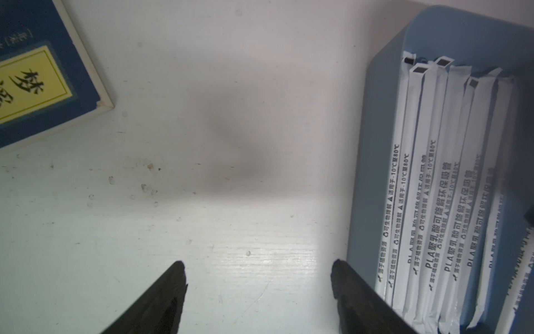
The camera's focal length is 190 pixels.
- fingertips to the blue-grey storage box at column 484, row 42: 0.224 metres
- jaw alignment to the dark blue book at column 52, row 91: 0.131 metres to the left, 0.074 metres up
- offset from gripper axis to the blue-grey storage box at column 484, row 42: 0.170 metres to the right, 0.102 metres up
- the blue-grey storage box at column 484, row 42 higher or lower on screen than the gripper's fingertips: higher
